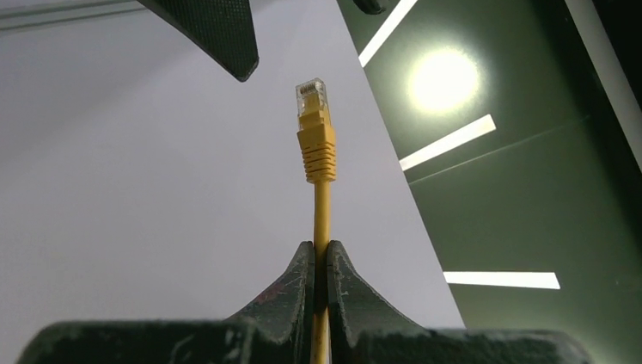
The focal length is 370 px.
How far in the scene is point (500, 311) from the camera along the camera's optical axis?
1752 mm

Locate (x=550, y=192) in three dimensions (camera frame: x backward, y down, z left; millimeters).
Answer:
(-1923, 55, -1221)

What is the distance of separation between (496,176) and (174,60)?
161.9 cm

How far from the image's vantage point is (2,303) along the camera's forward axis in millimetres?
649

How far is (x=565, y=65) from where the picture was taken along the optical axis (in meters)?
2.121

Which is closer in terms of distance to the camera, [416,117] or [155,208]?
[155,208]

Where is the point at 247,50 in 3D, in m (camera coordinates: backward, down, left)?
(-0.162, -0.056, 0.031)

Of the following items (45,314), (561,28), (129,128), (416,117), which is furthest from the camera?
(561,28)

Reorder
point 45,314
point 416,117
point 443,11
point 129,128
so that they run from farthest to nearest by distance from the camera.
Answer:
point 443,11
point 416,117
point 129,128
point 45,314

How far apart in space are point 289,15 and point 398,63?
1090 millimetres

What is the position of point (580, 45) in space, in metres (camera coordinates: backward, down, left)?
(-2.187, -0.823, -1.564)

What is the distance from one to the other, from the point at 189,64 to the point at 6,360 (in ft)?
2.083

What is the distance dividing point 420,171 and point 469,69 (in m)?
0.645

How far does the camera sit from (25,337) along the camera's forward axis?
0.646 m

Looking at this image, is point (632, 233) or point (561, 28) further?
point (561, 28)

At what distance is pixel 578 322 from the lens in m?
1.818

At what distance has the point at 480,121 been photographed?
1.827m

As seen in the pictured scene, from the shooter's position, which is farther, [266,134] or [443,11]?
[443,11]

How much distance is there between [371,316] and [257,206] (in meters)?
0.733

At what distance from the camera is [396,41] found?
187.9 cm

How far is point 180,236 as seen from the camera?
29.29 inches

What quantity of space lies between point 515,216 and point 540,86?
772mm

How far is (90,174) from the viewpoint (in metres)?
0.727
